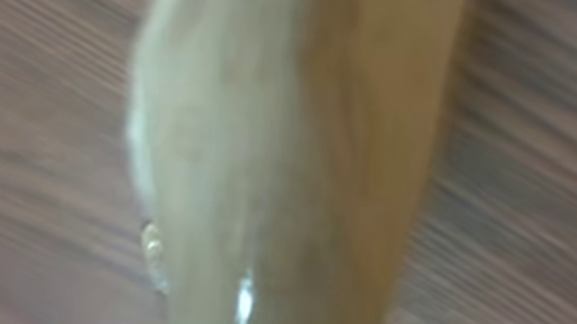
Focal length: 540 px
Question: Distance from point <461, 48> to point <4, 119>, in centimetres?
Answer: I get 20 centimetres.

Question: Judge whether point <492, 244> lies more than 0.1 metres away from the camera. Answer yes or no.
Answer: Yes

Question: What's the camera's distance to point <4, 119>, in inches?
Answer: Maybe 9 inches.

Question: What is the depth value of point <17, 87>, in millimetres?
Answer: It's roughly 226 millimetres from the lens.

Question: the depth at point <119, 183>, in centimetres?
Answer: 23 centimetres or so.

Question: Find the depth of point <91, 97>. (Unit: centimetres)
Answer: About 22 centimetres.

